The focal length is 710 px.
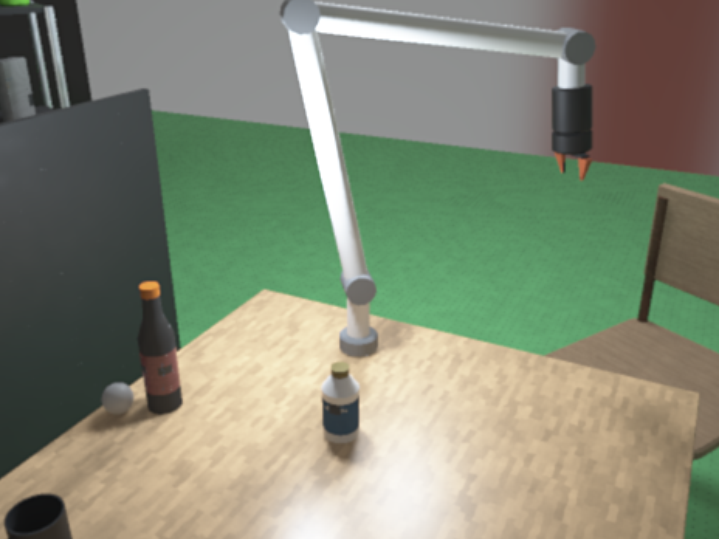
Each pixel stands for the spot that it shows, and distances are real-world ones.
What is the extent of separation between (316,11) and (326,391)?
0.594m

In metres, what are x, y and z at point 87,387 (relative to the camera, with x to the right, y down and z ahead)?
(-0.613, 0.267, 1.588)

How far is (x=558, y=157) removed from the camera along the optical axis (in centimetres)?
136.2

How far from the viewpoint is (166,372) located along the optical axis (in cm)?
117.7

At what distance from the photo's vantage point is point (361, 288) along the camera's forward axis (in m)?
1.310

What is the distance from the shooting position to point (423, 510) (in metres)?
1.006

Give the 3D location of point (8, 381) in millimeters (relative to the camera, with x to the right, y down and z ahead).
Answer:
(-694, 222, 1390)

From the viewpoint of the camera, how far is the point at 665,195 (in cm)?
180.9

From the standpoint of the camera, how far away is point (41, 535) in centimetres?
86.1

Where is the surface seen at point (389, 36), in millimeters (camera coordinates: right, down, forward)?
(50, -384, 1150)

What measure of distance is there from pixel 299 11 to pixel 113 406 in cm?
71.2

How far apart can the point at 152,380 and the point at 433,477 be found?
0.485 metres

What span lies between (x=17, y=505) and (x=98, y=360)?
0.725 metres

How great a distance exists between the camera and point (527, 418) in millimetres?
1194

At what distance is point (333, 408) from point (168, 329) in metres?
0.305

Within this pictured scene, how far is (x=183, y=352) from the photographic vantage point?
138.8 cm

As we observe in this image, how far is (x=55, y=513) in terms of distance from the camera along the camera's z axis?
3.043 ft
